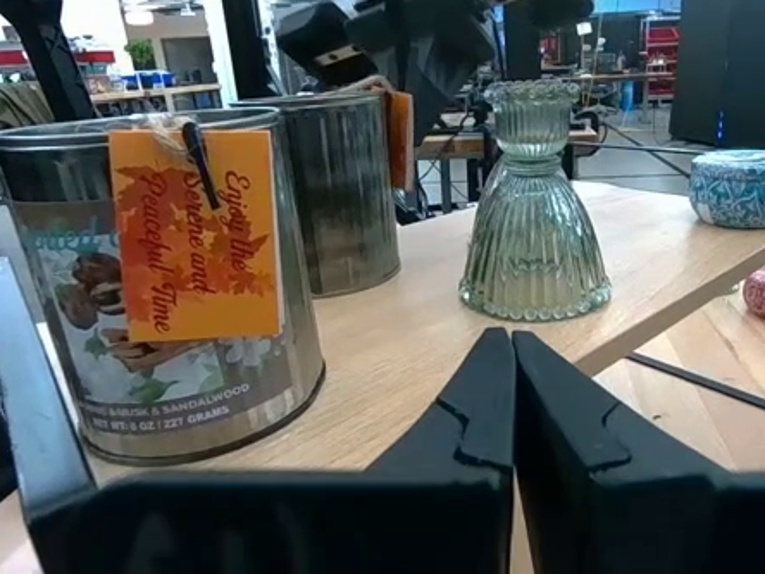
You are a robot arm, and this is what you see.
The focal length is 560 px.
To fit around the orange tag at column 197, row 252, the fingers should spread 0.035 m.
The z-distance from the camera to the orange tag at column 197, row 252 is 0.130 m.
